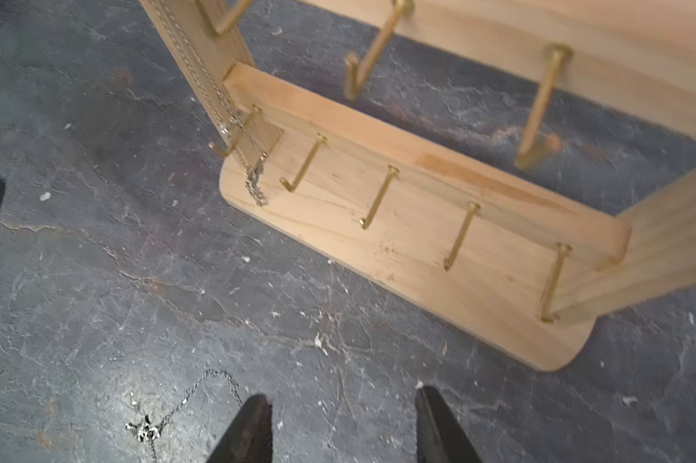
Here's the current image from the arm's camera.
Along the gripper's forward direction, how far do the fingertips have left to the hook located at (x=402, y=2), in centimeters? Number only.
5.1
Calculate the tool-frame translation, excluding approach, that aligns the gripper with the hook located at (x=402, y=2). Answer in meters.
0.015 right / 0.087 up
